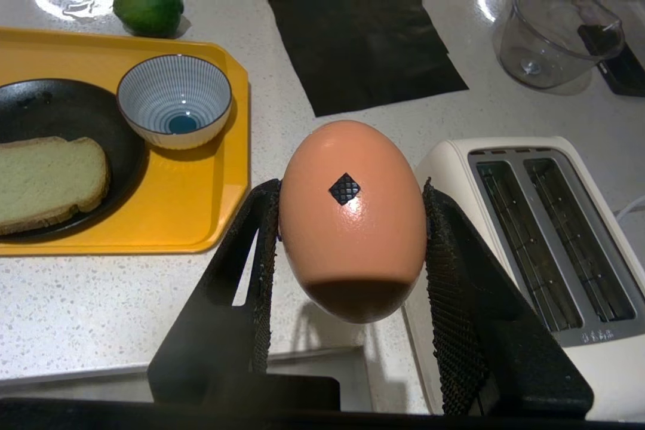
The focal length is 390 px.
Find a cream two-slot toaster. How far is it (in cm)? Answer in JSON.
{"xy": [518, 181], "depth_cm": 29.5}
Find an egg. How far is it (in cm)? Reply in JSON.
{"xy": [350, 211], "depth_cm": 10.5}
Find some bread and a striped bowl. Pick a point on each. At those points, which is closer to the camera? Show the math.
Bread: pixel (21, 184), depth ≈ 36.2 cm
Striped bowl: pixel (172, 93), depth ≈ 44.4 cm
Depths: 36.2 < 44.4
Answer: bread
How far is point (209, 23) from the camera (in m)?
0.537
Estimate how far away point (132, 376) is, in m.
0.342
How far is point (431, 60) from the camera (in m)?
0.575
